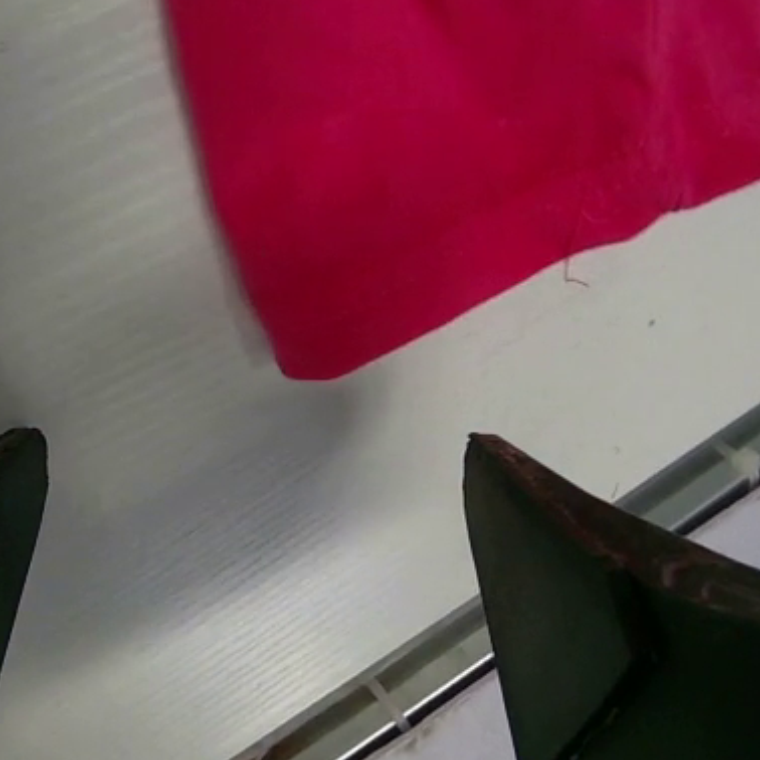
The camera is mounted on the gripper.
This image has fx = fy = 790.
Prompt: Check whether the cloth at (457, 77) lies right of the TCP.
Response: yes

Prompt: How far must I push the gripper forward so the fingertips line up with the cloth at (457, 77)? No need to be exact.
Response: 0.05 metres

